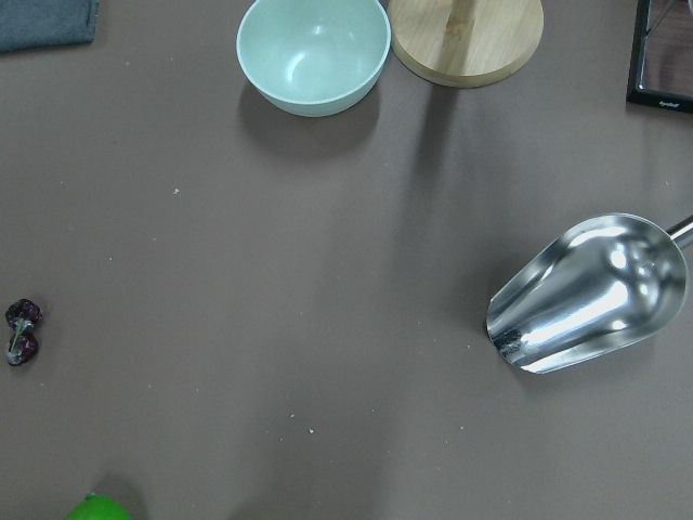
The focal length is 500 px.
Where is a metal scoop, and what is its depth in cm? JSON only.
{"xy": [607, 284], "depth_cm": 38.5}
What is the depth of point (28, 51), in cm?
52.6
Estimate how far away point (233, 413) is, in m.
0.406
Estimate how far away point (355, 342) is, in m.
0.415
